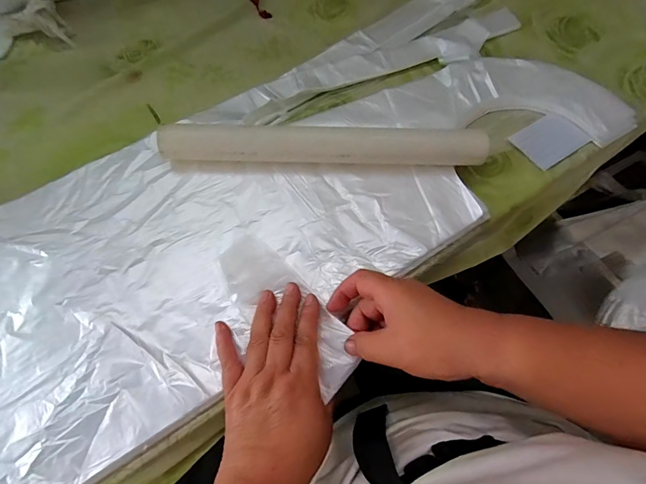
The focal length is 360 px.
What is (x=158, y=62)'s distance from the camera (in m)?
0.49

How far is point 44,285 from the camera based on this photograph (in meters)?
0.36

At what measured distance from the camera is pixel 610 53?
49.9cm

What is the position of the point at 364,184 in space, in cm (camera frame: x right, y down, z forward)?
(4.7, -6.5, 40.7)

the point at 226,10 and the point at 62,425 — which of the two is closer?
the point at 62,425

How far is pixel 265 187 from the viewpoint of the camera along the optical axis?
40.5 cm

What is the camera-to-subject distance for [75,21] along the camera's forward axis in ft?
1.64

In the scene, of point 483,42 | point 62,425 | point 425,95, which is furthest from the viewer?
point 483,42

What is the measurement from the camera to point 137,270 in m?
0.37

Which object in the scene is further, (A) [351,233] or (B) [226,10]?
(B) [226,10]

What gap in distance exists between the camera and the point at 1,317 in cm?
35.0

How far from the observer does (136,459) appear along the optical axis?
12.41 inches

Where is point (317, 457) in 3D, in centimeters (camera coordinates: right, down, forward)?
(-0.5, 17.8, 29.6)

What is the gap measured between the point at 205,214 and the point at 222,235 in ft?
0.11

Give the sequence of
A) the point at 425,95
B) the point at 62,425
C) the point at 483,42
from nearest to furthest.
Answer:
the point at 62,425, the point at 425,95, the point at 483,42

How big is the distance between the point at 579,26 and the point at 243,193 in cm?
53.6

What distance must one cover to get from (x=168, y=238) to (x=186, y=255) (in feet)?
0.09

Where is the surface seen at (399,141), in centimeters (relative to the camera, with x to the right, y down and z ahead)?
(8.7, -11.5, 40.7)

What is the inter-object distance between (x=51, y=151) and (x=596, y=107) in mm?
668

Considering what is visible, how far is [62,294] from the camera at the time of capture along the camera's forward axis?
14.11 inches

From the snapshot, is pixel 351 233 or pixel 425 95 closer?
pixel 351 233

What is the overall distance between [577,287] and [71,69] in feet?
3.48

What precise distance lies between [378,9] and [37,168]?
50.3 cm
